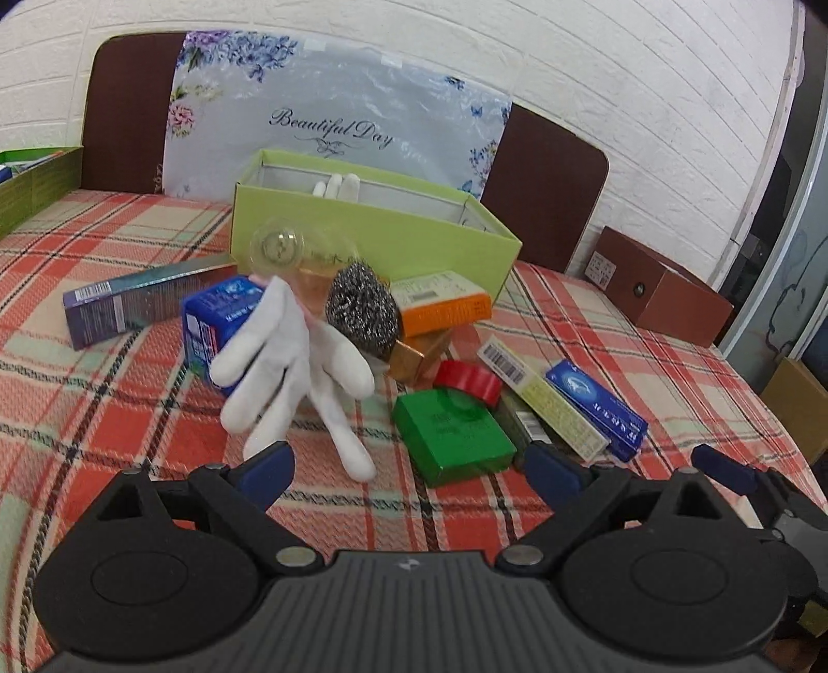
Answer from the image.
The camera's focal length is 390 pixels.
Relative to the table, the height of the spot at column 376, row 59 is 23 cm.
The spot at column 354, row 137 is 12 cm above the table.
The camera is 17 cm above the table.
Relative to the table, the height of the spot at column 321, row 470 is 0 cm.
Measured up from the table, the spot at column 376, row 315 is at 5 cm.
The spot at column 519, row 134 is 19 cm above the table.
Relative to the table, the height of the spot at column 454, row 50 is 28 cm.
